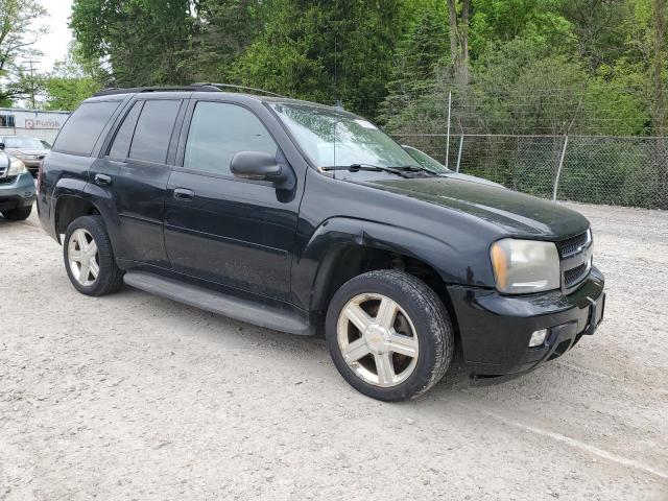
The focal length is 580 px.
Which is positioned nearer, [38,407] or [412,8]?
[38,407]

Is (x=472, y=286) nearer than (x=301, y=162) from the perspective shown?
Yes

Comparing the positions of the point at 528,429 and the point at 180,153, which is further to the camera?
the point at 180,153

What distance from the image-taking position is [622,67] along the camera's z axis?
1703 cm

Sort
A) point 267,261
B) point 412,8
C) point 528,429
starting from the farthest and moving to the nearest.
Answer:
point 412,8
point 267,261
point 528,429

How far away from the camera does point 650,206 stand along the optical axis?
529 inches

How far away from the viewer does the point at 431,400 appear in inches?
136

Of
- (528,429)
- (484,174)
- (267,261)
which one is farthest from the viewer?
(484,174)

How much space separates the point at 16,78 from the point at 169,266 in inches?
2244

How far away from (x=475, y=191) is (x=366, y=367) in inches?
53.4

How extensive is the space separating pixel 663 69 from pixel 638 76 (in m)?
0.58

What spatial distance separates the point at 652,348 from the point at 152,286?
385cm

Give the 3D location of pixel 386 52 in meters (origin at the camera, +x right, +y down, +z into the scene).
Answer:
(2.33, -8.75, 25.83)

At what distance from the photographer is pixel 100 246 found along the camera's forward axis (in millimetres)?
4945

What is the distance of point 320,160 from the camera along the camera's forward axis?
3.79 metres

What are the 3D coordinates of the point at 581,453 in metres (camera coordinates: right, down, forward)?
(1.24, 1.02, 2.92)

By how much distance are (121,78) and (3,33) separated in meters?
21.1

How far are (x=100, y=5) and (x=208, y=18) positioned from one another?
1027cm

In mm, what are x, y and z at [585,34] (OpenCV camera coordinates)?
(11649, -10002, 27078)

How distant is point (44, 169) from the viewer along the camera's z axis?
5.50 metres

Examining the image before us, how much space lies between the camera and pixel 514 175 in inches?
594

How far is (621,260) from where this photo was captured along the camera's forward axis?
25.4 feet

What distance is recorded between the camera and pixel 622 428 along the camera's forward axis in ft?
10.5
